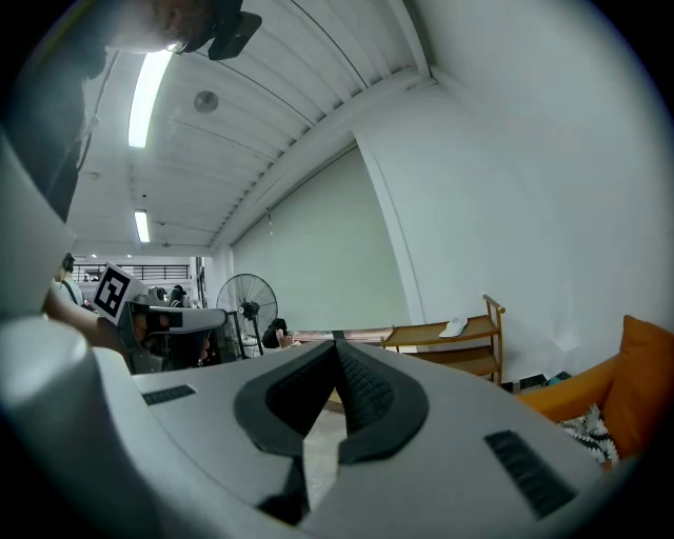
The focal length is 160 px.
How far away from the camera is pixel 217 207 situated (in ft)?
7.925

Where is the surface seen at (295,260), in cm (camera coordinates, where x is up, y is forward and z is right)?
(7.4, 202.7, -56.2)

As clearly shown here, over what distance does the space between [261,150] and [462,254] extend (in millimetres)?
2379

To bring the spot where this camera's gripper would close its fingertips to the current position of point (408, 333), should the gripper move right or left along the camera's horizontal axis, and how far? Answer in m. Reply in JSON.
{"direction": "right", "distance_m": 0.464}

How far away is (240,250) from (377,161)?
3046 millimetres

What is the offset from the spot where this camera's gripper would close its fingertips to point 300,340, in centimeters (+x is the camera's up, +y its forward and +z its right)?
(-102.5, 205.4, -54.5)

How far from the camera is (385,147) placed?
1161 millimetres

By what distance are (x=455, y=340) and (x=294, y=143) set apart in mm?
2453

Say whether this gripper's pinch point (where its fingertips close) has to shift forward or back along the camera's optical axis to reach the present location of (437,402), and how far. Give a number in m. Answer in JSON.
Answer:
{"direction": "back", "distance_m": 0.066}

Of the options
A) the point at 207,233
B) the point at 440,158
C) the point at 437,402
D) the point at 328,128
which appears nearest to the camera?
the point at 437,402

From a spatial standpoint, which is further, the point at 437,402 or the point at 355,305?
the point at 355,305

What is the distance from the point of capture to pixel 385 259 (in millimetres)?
1376

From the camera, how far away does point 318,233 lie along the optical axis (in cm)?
180.0

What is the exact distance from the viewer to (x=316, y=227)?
181.6 cm

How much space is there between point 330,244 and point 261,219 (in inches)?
62.24

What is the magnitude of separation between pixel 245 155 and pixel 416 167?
78.62 inches

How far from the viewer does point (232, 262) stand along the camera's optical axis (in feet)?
10.910

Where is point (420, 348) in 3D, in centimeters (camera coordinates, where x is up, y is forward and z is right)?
(-60.4, 101.6, 59.7)

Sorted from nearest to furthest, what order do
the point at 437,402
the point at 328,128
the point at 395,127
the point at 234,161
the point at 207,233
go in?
the point at 437,402
the point at 395,127
the point at 328,128
the point at 234,161
the point at 207,233

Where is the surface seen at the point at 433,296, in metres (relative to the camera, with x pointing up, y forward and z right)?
(-0.208, 1.003, 0.653)

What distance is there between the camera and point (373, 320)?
1449 mm

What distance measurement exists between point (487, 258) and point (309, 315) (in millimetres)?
1838

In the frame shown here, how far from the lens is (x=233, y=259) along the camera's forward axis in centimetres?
326.9

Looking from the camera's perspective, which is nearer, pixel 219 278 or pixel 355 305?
pixel 355 305

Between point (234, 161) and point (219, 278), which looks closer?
point (234, 161)

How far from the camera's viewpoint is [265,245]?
2.439 meters

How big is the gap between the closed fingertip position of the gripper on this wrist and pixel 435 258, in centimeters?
111.8
